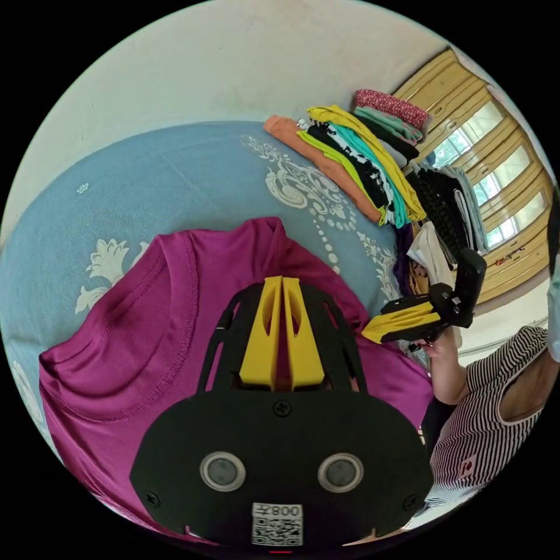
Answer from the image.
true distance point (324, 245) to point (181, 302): 27 centimetres
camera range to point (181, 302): 16 centimetres
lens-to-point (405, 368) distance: 30 centimetres
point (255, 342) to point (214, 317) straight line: 12 centimetres
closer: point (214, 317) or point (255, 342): point (255, 342)
